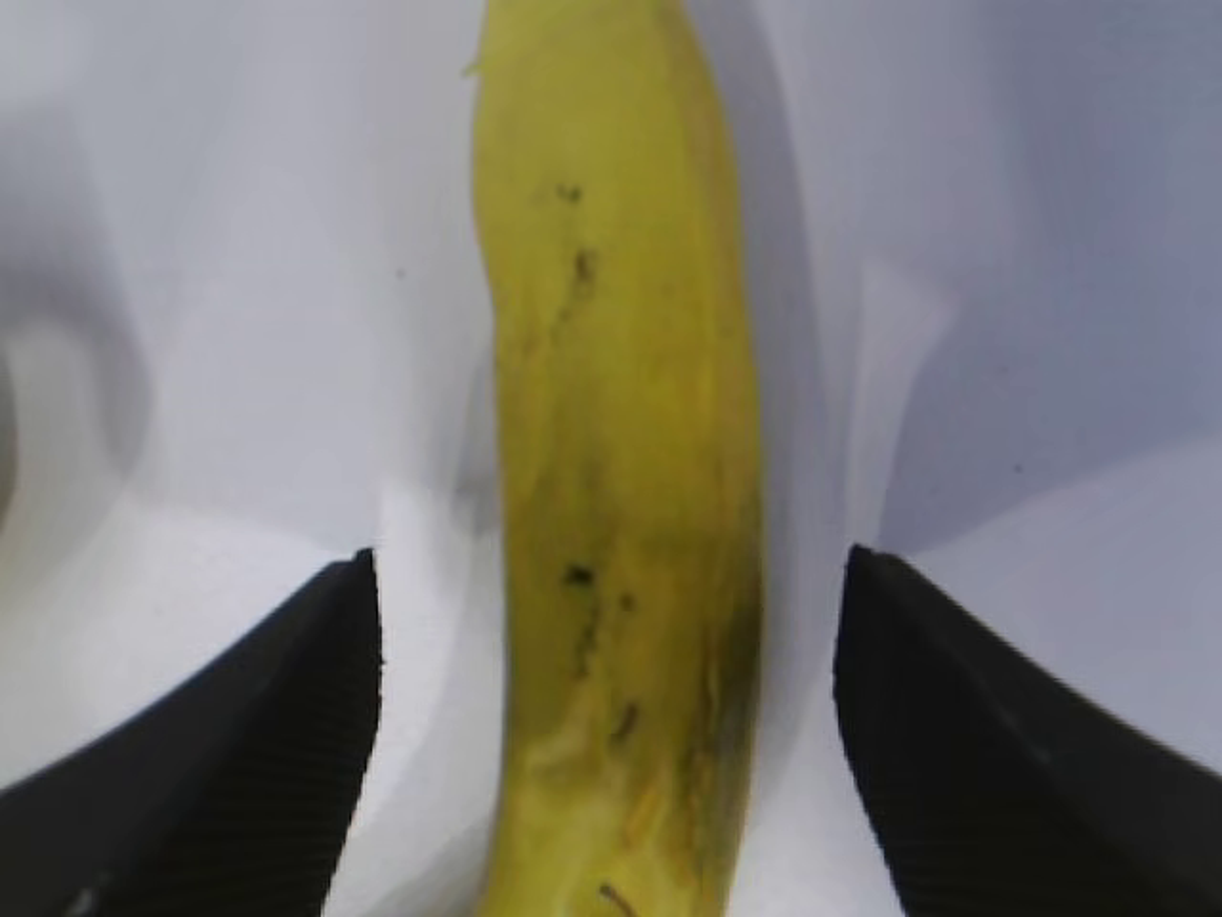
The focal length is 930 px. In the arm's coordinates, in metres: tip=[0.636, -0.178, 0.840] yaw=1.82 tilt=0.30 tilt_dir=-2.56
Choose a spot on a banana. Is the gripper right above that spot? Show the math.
Banana: pixel (621, 480)
Going straight down, the gripper lands at: (606, 619)
Offset right in the picture ≈ 0.002 m
Offset up in the picture ≈ 0.021 m
Picture right, in the arm's axes = (cos(yaw), sin(yaw)) = (cos(1.82), sin(1.82)) = (-0.247, 0.969)
Picture up, in the arm's axes = (-sin(yaw), cos(yaw)) = (-0.969, -0.247)
Move = offset right * picture right + offset up * picture up = 0.002 * (-0.247, 0.969) + 0.021 * (-0.969, -0.247) = (-0.021, -0.003) m
Goal = tip + move = (0.636, -0.178) + (-0.021, -0.003) = (0.615, -0.181) m
Distance to move = sqrt((-0.021)^2 + (-0.003)^2) = 0.021 m
Lined up (within 0.02 m)? 0.021 >= 0.02, so no
